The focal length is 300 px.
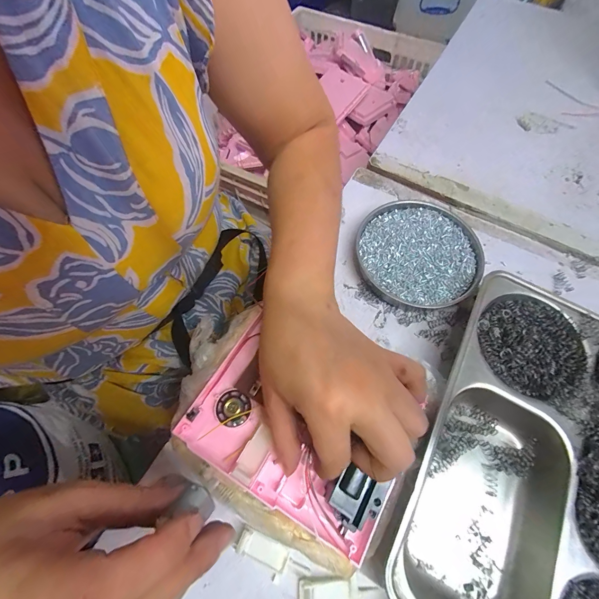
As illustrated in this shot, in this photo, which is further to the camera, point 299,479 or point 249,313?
point 249,313

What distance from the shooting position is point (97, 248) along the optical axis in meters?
0.184

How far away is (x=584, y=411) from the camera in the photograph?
23.9cm

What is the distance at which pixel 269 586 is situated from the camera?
0.753 ft

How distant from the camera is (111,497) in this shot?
0.158m

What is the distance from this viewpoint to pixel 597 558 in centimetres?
20.3

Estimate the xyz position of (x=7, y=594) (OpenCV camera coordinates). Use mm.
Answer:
(-104, 105, 110)

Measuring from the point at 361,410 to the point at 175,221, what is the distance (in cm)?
18.2

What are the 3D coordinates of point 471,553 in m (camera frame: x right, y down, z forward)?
(0.134, 0.197, 0.231)

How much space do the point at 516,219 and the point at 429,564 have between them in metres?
0.366

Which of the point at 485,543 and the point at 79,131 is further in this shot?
the point at 485,543

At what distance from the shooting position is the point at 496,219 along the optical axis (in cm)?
36.0

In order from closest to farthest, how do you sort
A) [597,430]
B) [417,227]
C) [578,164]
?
[597,430] → [417,227] → [578,164]

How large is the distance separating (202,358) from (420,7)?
5.425 feet

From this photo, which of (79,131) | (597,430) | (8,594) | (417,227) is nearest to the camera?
(8,594)

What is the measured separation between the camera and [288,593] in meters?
0.228

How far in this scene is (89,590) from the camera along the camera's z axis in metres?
0.108

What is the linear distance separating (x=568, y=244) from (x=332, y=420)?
37.7cm

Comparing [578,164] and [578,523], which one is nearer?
[578,523]

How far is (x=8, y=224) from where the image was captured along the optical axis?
0.157m

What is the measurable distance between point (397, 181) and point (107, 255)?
1.148ft

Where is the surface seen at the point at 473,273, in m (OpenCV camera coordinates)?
(0.190, -0.028, 0.320)

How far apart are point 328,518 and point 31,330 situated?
0.235 m
